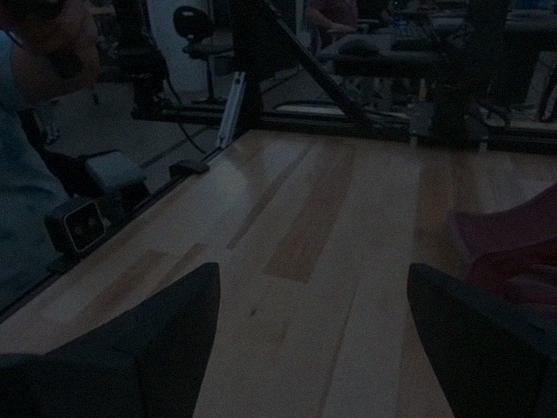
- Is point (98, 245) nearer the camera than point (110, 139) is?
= Yes
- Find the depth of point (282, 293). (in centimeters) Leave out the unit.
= 33.5
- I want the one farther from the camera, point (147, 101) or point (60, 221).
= point (147, 101)
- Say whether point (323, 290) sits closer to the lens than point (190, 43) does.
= Yes
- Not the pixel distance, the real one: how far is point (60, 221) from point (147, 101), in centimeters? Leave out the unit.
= 50.2
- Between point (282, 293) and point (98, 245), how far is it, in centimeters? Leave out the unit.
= 21.0
